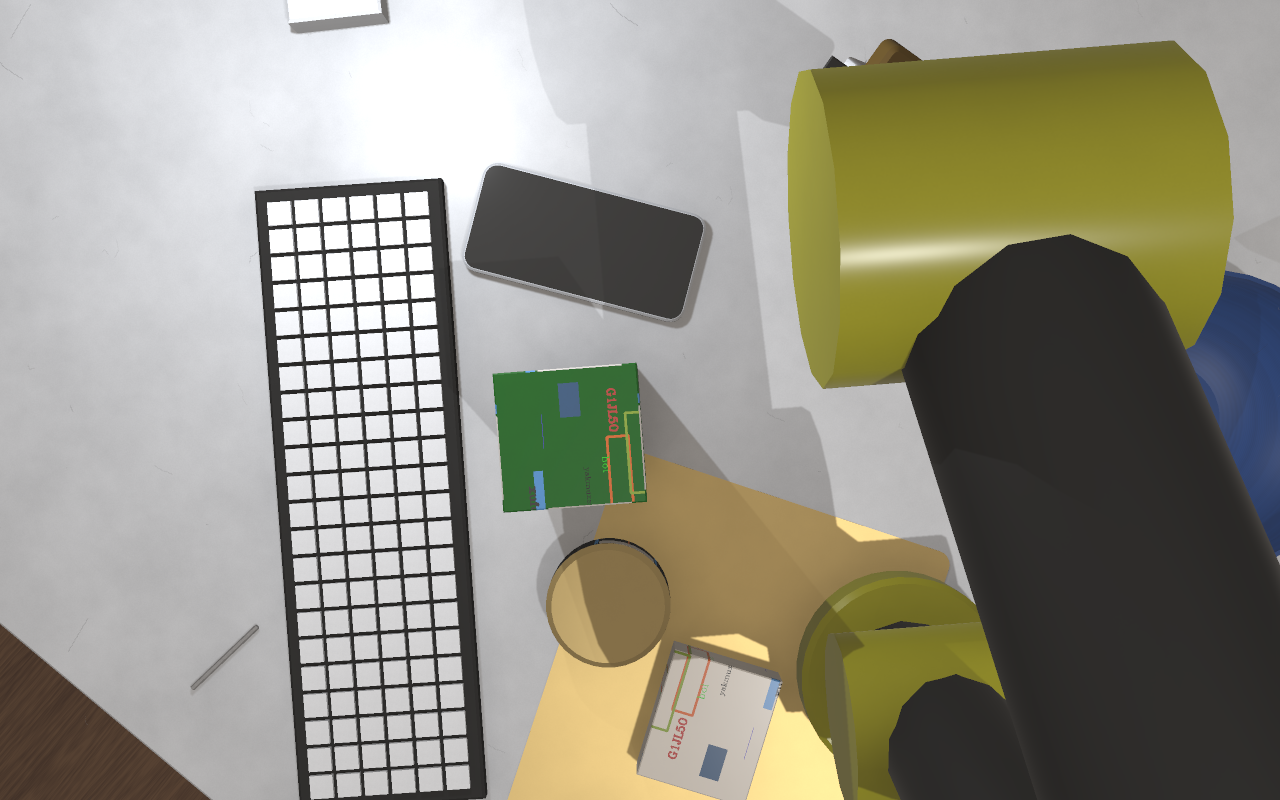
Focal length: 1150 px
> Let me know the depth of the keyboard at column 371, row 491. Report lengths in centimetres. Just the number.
79.8
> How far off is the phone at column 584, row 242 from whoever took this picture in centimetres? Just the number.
80.4
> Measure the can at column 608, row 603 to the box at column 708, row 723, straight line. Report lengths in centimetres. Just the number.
10.8
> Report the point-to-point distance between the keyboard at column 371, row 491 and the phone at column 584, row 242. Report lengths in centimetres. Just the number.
22.7
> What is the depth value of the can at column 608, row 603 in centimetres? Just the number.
78.0
